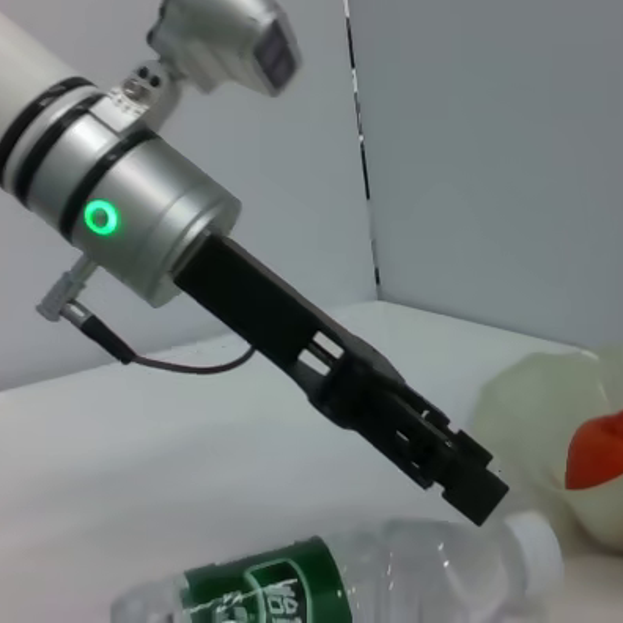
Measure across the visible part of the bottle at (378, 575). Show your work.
Real span: about 17.4 cm
Endpoints: (131, 591), (562, 564)
Apparent span = sqrt((562 - 131)^2 + (591 - 564)^2) = 432 px
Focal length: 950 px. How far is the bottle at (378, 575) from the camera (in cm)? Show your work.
Distance = focal length * real span / apparent span = 950 * 17.4 / 432 = 38.3 cm
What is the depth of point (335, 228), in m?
1.021
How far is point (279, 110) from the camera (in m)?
0.965
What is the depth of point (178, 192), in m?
0.391
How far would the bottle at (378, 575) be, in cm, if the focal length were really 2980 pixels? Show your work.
Distance = focal length * real span / apparent span = 2980 * 17.4 / 432 = 120.0 cm
